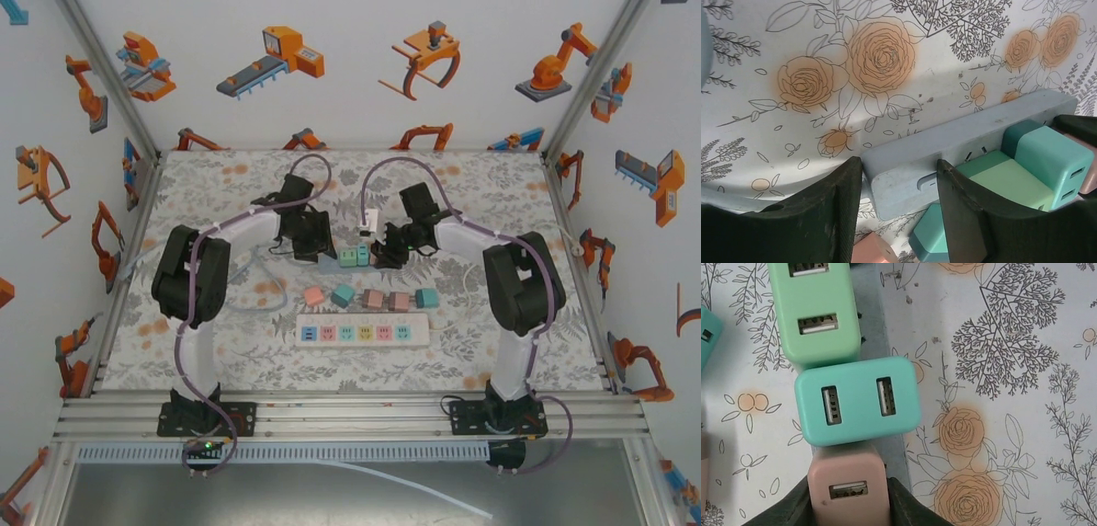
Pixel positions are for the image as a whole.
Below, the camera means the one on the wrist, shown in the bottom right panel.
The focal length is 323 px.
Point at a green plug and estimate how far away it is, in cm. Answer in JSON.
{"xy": [815, 300], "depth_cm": 10.1}
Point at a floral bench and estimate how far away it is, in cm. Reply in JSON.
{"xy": [1018, 370], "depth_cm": 17.9}
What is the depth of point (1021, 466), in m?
0.183
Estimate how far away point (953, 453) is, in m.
0.181
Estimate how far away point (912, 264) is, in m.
0.173
